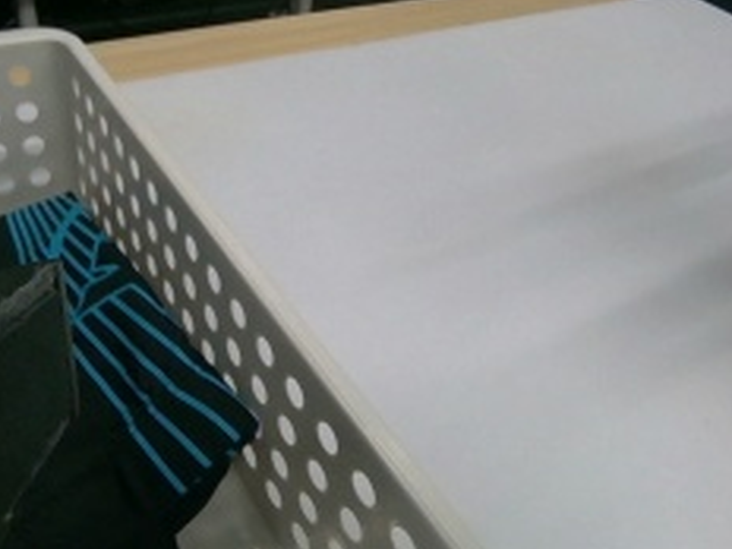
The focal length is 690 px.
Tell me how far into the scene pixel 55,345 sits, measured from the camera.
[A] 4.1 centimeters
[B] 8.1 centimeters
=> B
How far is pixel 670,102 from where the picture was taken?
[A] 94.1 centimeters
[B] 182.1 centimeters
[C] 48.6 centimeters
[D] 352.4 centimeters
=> C
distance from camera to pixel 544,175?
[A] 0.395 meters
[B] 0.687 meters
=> A
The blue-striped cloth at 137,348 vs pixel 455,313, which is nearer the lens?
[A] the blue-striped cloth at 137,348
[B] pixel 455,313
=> A
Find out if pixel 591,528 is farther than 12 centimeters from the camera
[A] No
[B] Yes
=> B
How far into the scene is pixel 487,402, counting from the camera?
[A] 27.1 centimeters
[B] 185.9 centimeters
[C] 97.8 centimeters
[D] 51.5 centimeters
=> A
